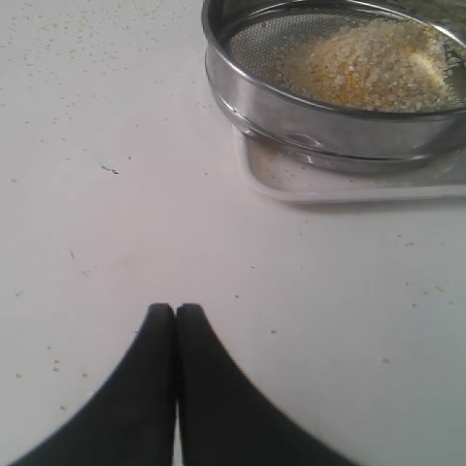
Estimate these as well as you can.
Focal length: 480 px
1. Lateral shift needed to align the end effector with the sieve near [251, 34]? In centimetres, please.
right: 6.6
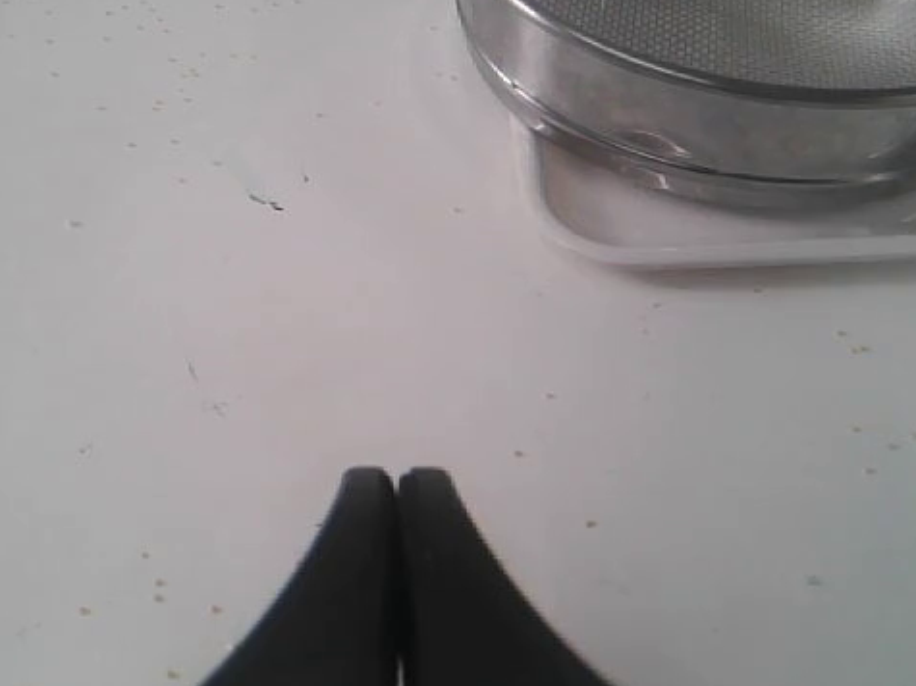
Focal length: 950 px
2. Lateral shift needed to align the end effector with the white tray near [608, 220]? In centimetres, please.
right: 7.2
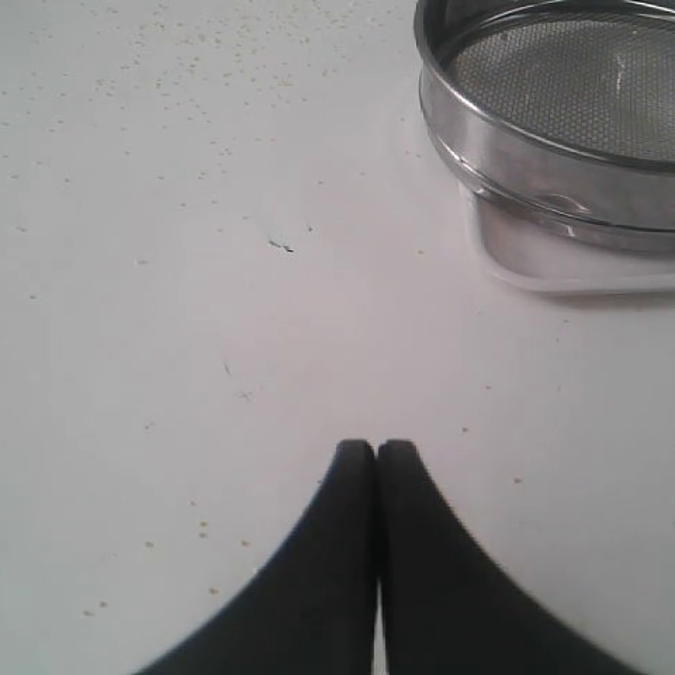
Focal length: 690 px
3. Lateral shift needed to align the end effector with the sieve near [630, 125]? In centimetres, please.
right: 12.7
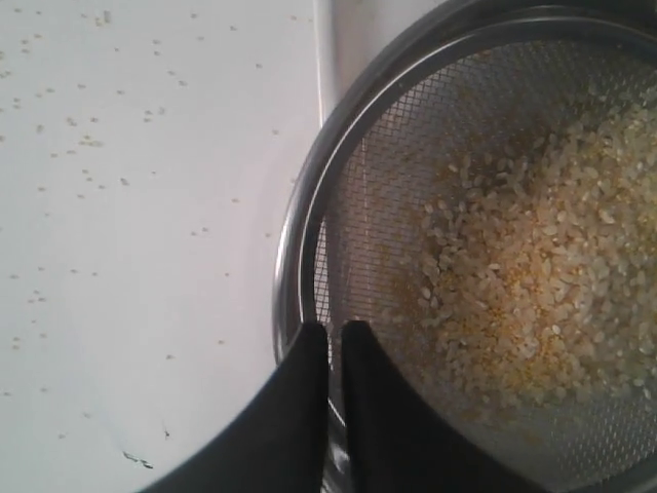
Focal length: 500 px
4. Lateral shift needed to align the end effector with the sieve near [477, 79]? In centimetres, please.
right: 5.6
